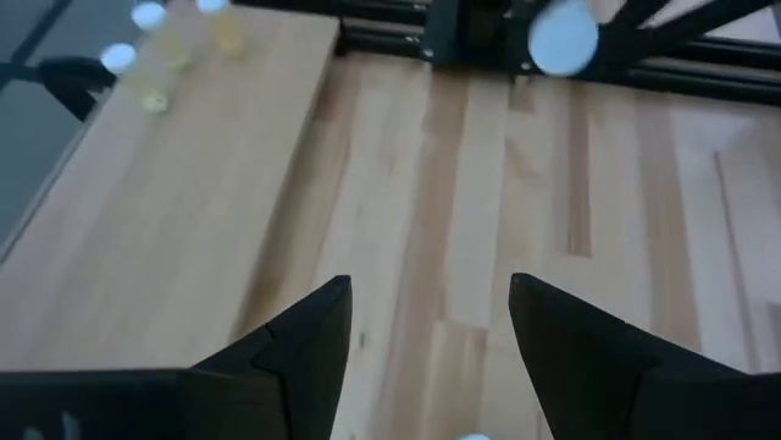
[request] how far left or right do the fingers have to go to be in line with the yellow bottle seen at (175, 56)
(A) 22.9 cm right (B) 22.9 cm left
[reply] (B) 22.9 cm left
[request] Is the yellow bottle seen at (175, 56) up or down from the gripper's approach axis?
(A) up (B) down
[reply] (A) up
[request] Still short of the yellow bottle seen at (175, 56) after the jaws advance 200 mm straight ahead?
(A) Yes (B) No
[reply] (A) Yes
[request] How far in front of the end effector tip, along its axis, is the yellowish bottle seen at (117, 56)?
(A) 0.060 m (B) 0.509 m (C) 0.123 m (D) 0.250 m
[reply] (D) 0.250 m
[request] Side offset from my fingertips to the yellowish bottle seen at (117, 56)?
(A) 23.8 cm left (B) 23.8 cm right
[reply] (A) 23.8 cm left
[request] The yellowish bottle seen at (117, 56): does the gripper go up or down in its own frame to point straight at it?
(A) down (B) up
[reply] (B) up
